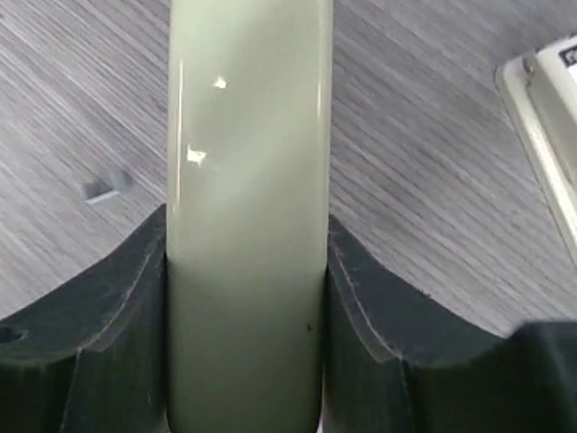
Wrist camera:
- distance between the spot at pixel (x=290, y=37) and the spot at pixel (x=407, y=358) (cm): 5.7
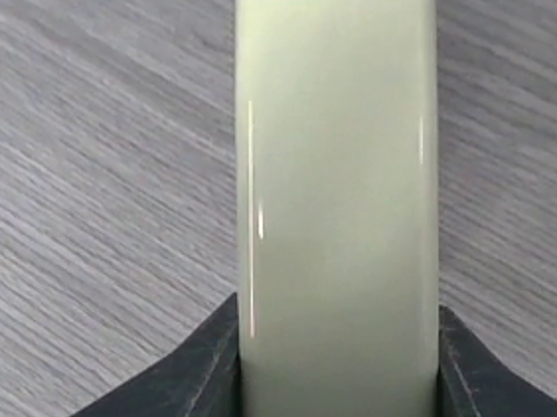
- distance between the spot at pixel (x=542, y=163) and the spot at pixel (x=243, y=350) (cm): 11.6
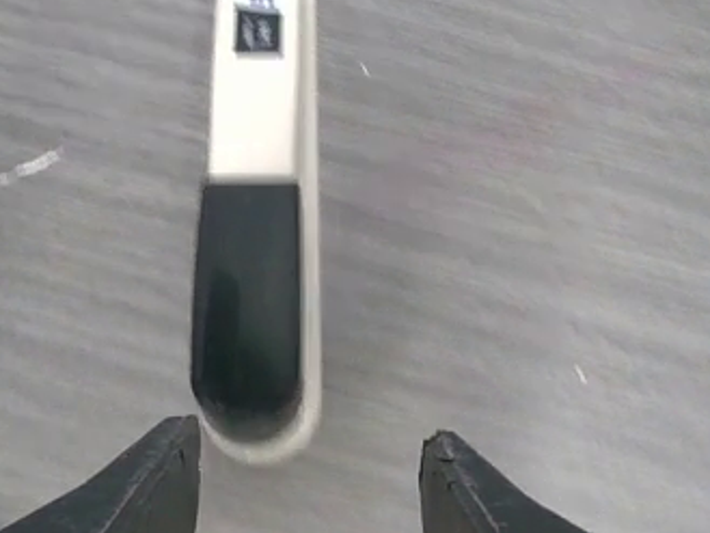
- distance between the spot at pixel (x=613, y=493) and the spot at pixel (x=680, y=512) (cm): 2.1
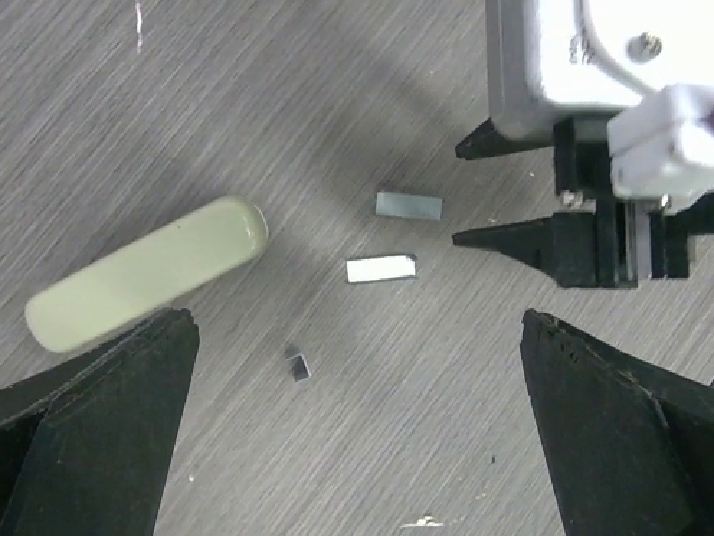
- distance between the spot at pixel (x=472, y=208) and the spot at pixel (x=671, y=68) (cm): 19.6
